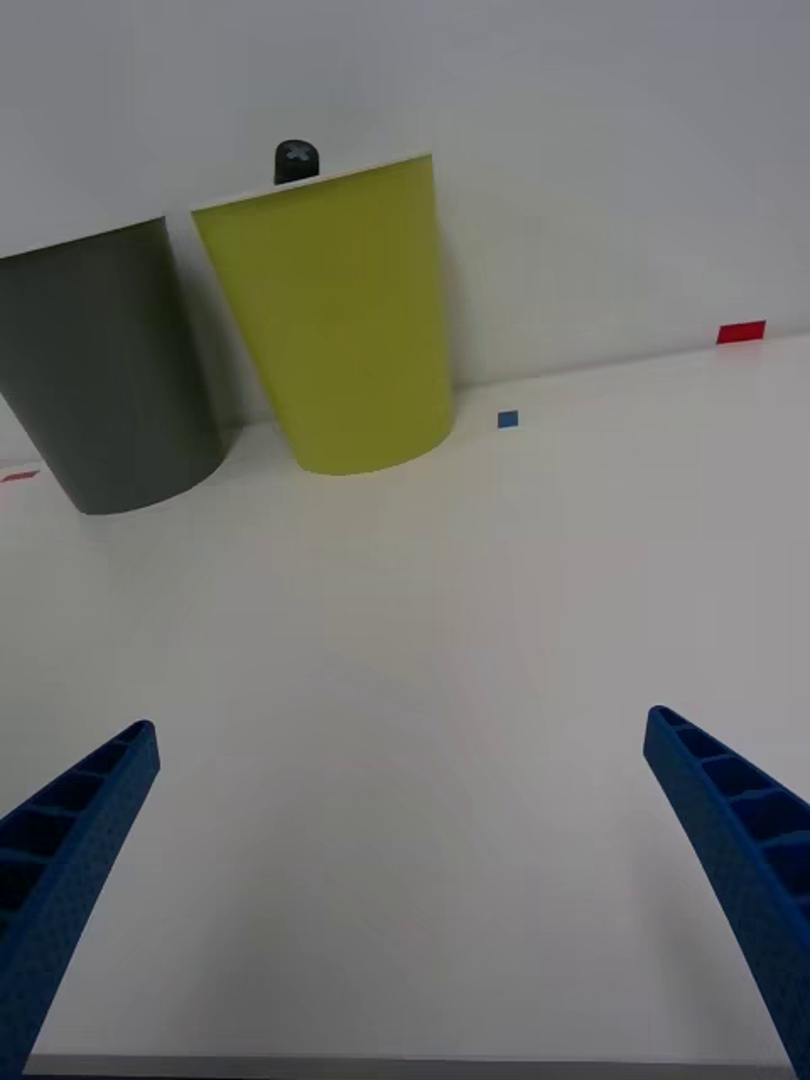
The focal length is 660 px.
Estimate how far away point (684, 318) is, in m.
0.67
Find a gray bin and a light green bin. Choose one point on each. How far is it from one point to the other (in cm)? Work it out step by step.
Gray bin: at (102, 372), depth: about 54.3 cm
Light green bin: at (340, 321), depth: about 50.7 cm
Offset across the image: about 20.2 cm
Depth offset = 54.3 - 50.7 = 3.6 cm
Straight-line distance = sqrt(offset across the image^2 + depth offset^2) = sqrt(20.2^2 + 3.6^2) = 20.5 cm
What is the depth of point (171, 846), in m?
0.29
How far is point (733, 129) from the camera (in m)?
0.57
